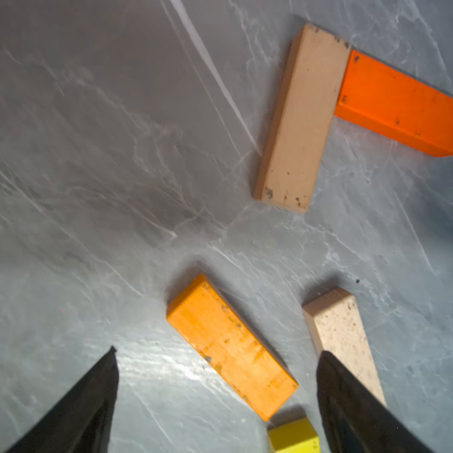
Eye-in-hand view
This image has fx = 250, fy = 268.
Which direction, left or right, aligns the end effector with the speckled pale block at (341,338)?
right

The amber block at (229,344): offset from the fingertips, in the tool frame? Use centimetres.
right: 0.5 cm; down: 3.1 cm; forward: 3.4 cm

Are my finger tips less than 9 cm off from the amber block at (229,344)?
yes

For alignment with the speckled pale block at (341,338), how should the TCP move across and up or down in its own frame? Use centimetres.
right: 7.3 cm; down: 3.9 cm

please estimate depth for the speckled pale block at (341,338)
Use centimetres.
15.3 cm

